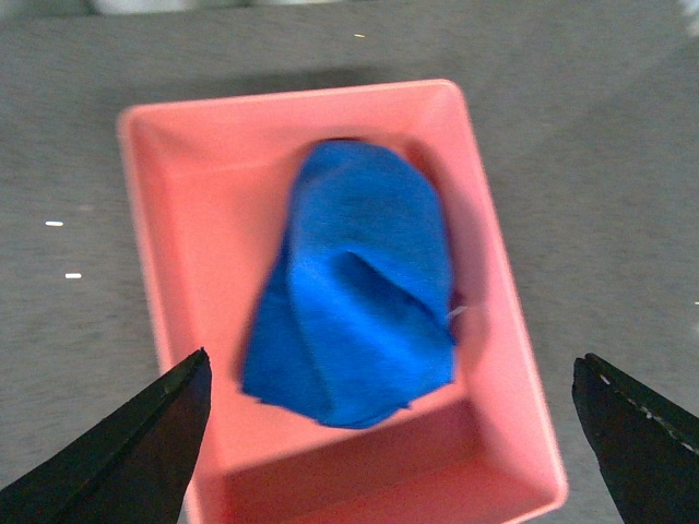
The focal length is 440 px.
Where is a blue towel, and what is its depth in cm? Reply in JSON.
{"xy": [355, 288], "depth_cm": 28.8}
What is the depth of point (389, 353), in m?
0.31
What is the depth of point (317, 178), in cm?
31.9
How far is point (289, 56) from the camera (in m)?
0.41
